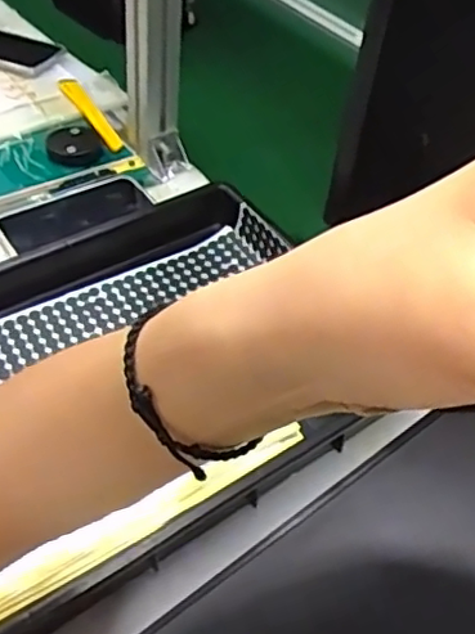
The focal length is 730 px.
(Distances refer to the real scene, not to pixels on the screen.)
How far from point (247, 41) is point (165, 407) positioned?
98.1 centimetres

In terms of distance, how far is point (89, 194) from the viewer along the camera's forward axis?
29.69 inches

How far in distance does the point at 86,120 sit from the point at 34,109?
76 mm

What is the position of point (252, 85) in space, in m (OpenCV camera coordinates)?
(0.025, -0.367, 1.146)

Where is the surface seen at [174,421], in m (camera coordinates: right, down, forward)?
(-0.019, 0.032, 0.226)

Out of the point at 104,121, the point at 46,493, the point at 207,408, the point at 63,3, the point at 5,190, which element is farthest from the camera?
the point at 63,3

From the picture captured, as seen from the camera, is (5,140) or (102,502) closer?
(102,502)

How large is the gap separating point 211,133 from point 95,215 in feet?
1.710

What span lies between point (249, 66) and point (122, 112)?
314 millimetres

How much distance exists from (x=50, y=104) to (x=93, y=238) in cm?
31.8

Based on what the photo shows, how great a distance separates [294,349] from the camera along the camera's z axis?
17.0cm

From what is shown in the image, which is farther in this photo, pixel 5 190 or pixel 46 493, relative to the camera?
pixel 5 190

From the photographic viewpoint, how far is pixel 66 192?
766 mm

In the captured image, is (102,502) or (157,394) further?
(102,502)

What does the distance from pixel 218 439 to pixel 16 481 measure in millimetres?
109

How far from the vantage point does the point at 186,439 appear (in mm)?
230

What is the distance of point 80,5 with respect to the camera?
3.413 ft

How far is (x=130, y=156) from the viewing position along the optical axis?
0.812m

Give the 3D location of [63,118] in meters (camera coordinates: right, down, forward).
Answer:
(-0.203, -0.232, 0.855)

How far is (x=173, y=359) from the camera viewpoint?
0.207m

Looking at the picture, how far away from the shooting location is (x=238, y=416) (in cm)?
21.0

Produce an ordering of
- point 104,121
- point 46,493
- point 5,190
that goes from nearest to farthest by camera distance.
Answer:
point 46,493, point 5,190, point 104,121

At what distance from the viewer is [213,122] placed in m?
1.182
